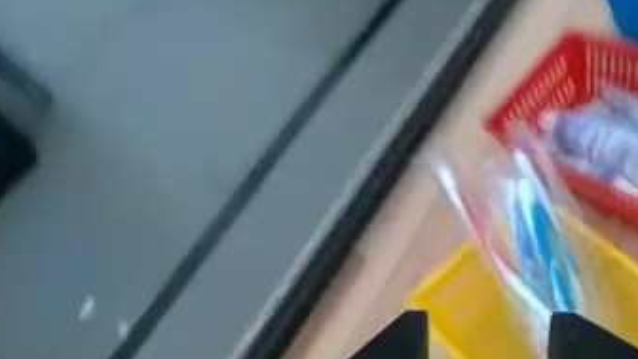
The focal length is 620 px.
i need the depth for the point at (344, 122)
188.5 centimetres
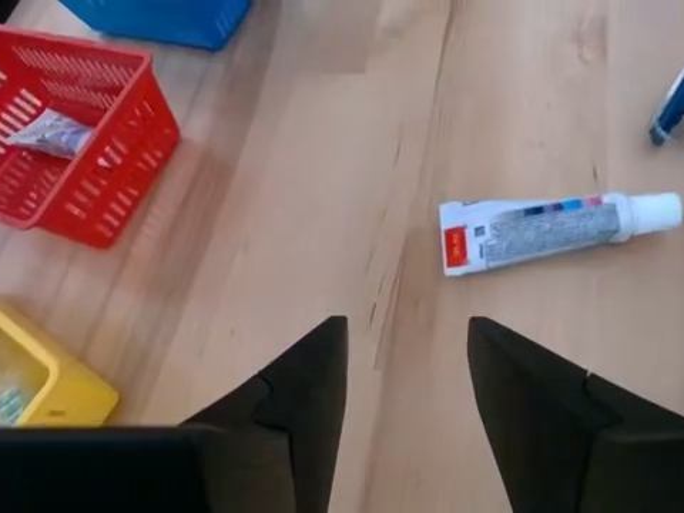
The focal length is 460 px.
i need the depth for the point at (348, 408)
20.5 centimetres
